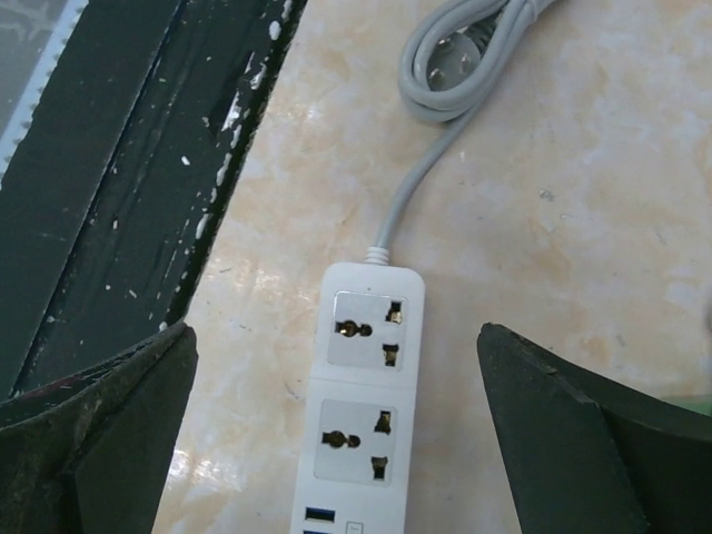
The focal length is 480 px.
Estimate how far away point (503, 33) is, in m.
0.246
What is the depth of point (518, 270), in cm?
25.5
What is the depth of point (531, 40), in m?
0.281
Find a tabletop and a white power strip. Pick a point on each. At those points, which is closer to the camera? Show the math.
Tabletop: at (615, 167), depth ≈ 26.5 cm
White power strip: at (368, 389), depth ≈ 21.5 cm
Comparison: 21.5 < 26.5
Answer: white power strip
